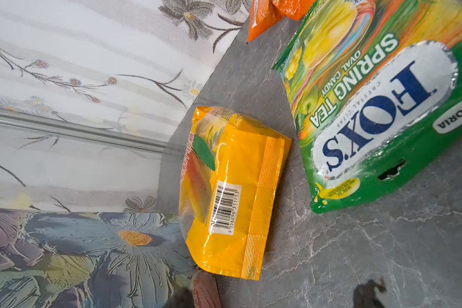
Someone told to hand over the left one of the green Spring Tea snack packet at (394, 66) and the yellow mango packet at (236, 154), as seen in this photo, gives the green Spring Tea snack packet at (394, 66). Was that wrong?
Yes

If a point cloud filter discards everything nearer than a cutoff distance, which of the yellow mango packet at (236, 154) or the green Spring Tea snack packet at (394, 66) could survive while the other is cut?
The yellow mango packet

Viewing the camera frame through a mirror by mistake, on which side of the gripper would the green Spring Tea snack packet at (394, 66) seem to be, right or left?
Left

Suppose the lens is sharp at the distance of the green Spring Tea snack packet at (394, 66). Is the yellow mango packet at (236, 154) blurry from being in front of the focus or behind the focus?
Behind the focus

